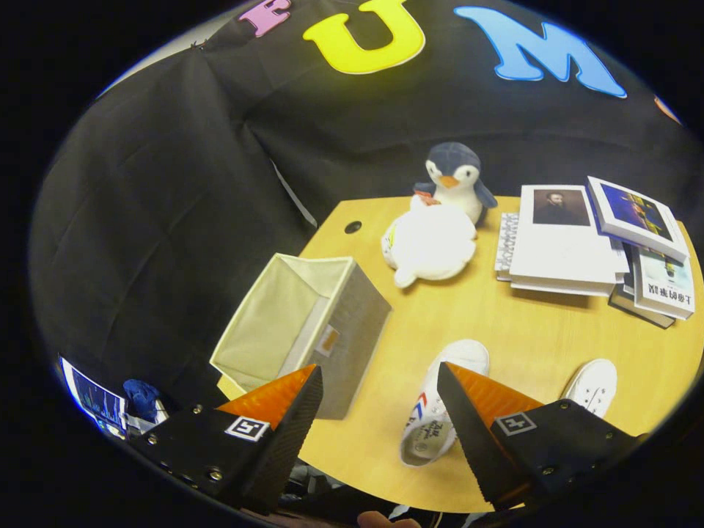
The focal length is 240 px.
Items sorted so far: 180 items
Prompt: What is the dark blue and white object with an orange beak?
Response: A plush penguin

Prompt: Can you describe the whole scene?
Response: A two-jawed gripper with orange parts reaches over a light wooden table holding plush toys, stacked books, a pair of white shoes and an open fabric bin. Behind the table hangs a black cloth with big colorful letters on it.

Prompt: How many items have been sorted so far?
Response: So far, 180 items have been sorted.

Prompt: Say the depth of the fabric storage box @ (302, 326). Reply in plain English.
Response: Somewhere near 52.0 cm.

Prompt: How far from pixel (446, 378) is the round wooden tabletop @ (533, 345)? Reply in plain English.
Response: It's about 26.4 cm.

Prompt: How far is the penguin plush @ (454, 180) from the white plush toy @ (429, 246)? Reply in plain English.
Response: 14.6 cm

